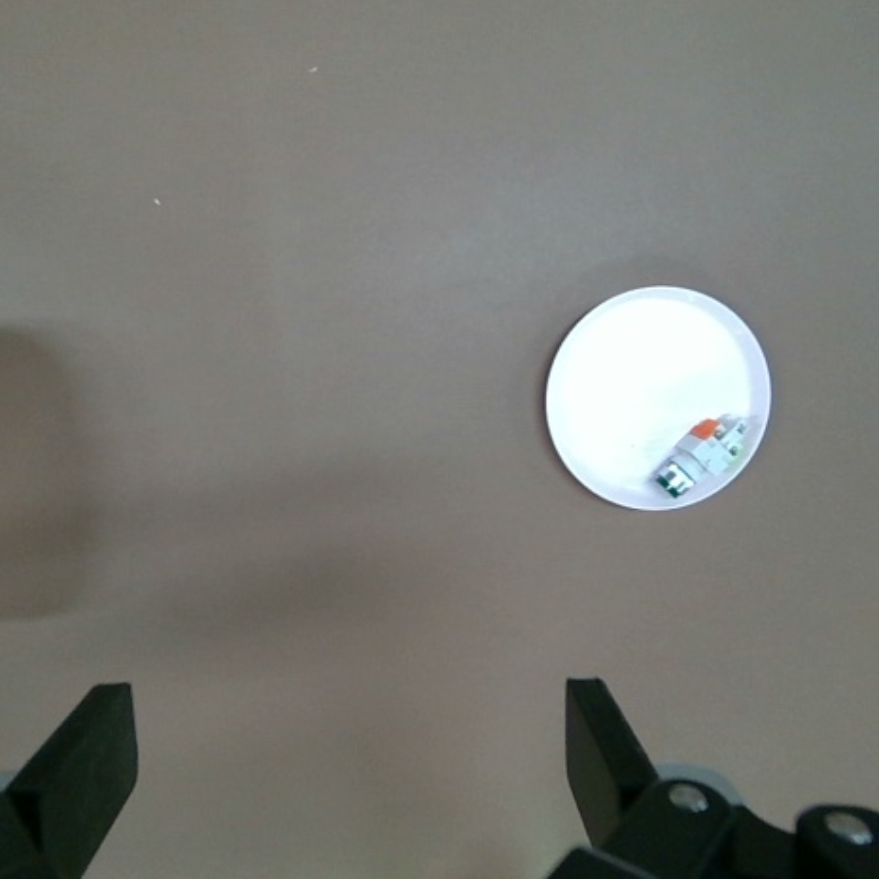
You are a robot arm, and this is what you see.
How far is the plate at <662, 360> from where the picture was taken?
60.9 centimetres
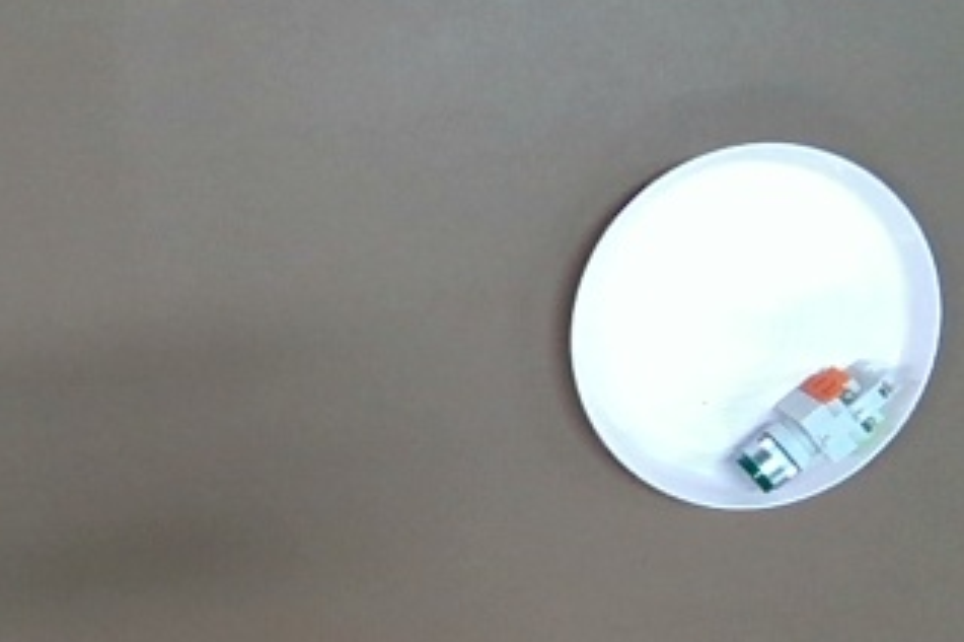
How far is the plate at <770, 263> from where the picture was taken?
59.3 centimetres
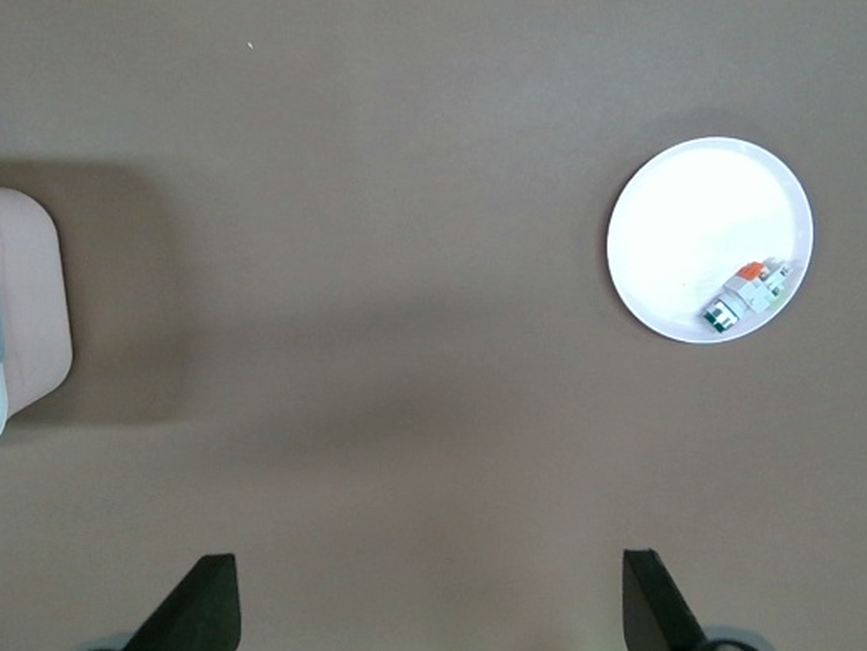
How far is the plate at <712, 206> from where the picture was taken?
59.1 centimetres
